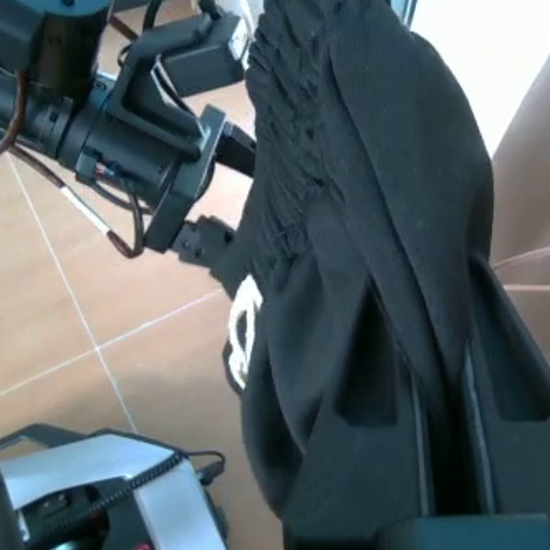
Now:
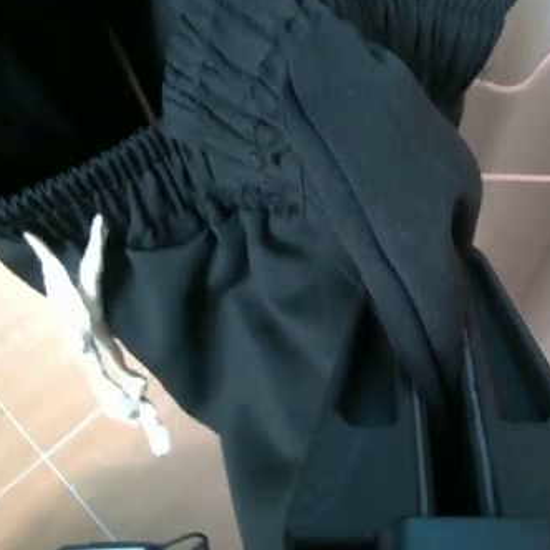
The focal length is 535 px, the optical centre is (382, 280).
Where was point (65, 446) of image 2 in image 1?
[116, 345]
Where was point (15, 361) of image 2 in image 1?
[92, 259]
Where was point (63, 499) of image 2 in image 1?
[106, 389]
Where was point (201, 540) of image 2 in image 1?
[219, 459]
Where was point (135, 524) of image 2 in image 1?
[160, 430]
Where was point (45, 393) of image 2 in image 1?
[110, 294]
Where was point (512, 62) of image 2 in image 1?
out of view
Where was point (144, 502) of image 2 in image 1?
[171, 414]
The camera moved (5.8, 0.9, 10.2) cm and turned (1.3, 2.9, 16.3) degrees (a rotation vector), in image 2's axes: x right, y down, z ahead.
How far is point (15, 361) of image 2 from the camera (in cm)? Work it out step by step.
Match in image 1: (92, 259)
Lens distortion: too large to triangulate
Estimated depth ≈ 124.9 cm
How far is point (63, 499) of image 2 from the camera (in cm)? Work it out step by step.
Match in image 1: (106, 389)
Lens distortion: small
Corrected for the turn = (106, 389) rotated by (-1.3, -2.9, -16.3) degrees = (115, 484)
Shift in x = 115 - 63 = 52 px
Pixels from centre = 115 - 382 = -267 px
Depth = (focal length · move right - pixels from centre · move ahead) / shift = (535 · 5.8 - (-267) · 10.2) / 52 = (3103 - (-2723.4)) / 52 = 5826.4 / 52 = 112.0 cm
